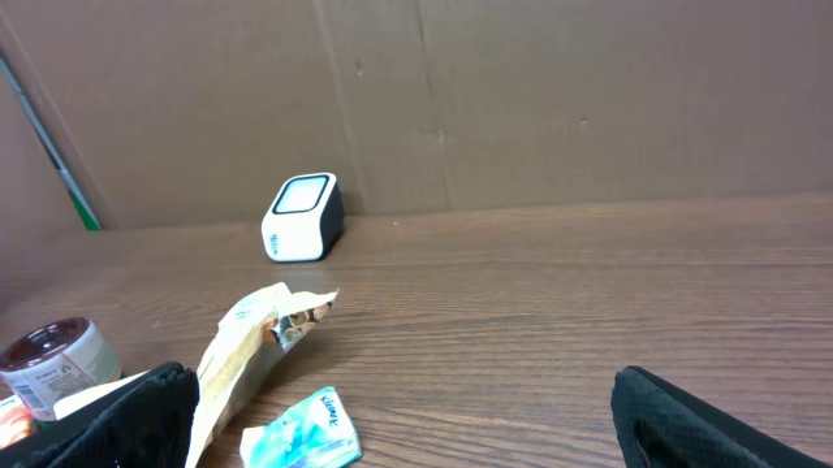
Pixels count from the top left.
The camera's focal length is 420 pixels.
Aim at the blue-green plastic tissue pack image vertical direction: Down
the blue-green plastic tissue pack z distance from camera: 28.3 cm
the blue-green plastic tissue pack sideways correction: Left by 7.0 cm
